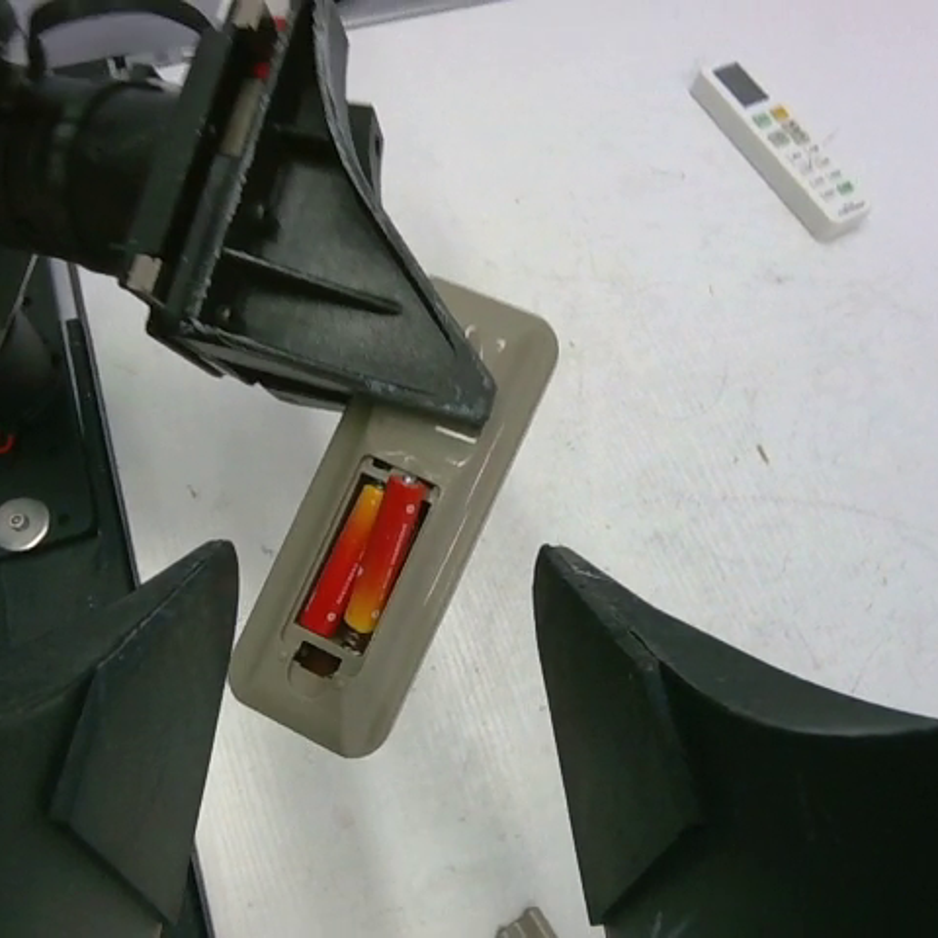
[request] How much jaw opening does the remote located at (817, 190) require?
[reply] 4.0 centimeters
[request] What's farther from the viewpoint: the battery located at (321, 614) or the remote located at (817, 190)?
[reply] the remote
